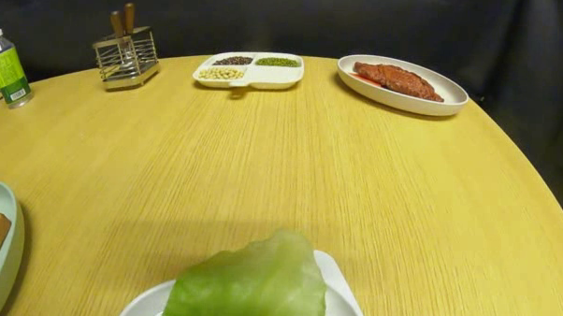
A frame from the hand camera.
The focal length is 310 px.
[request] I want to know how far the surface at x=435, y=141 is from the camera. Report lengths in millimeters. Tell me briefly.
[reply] Measured from the camera, the surface at x=435, y=141 is 325 millimeters away.
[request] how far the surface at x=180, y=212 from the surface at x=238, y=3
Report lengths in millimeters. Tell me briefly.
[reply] From the surface at x=180, y=212 to the surface at x=238, y=3 it is 547 millimeters.
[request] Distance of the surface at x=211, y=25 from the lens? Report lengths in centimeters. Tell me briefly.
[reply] The distance between the lens and the surface at x=211, y=25 is 59.4 centimeters.
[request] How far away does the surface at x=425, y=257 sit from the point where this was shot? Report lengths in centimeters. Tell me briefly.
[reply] The surface at x=425, y=257 lies at roughly 18.6 centimeters from the camera.
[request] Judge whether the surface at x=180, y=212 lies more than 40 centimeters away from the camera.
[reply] No.
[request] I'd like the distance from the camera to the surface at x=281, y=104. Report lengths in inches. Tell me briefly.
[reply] The distance between the lens and the surface at x=281, y=104 is 15.2 inches.
